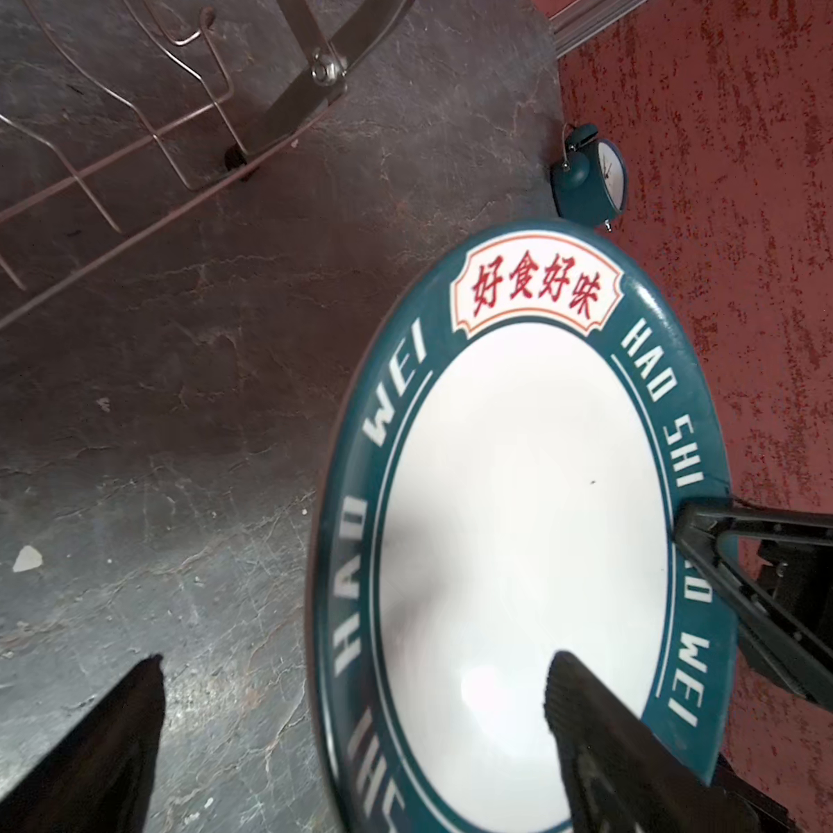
| remaining stroke from the gripper tips to the teal-banded plate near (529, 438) (centimeters) | 5.6 |
| the dish rack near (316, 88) side relative to gripper (left/right) | left |
| the teal-banded plate left or right of hand | right |
| approach-axis distance from the jaw tips to the dish rack (centimeters) | 16.3 |
| Vertical end effector aim correction toward the teal-banded plate (wrist cam) | up |
| Wrist image vertical direction from the tool axis for the dish rack | up |
